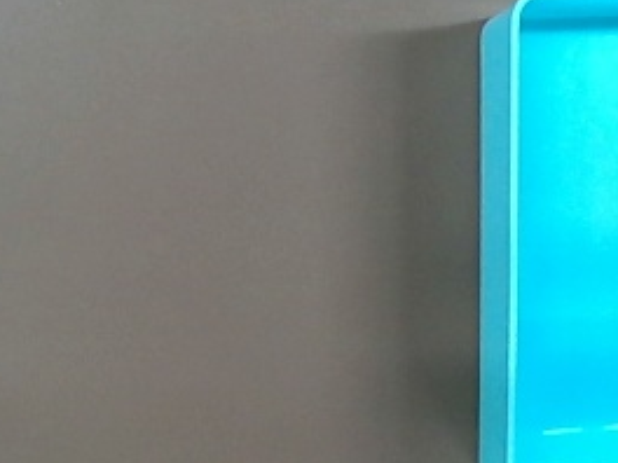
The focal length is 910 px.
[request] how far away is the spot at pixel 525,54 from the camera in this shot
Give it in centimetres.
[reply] roughly 55 centimetres
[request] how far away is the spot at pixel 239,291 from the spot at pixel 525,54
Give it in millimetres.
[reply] roughly 227 millimetres
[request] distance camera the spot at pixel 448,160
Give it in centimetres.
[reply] roughly 56 centimetres
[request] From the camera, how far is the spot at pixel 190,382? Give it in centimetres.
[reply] roughly 58 centimetres
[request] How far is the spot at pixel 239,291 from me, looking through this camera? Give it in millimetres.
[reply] roughly 568 millimetres
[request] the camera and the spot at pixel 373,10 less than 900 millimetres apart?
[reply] yes
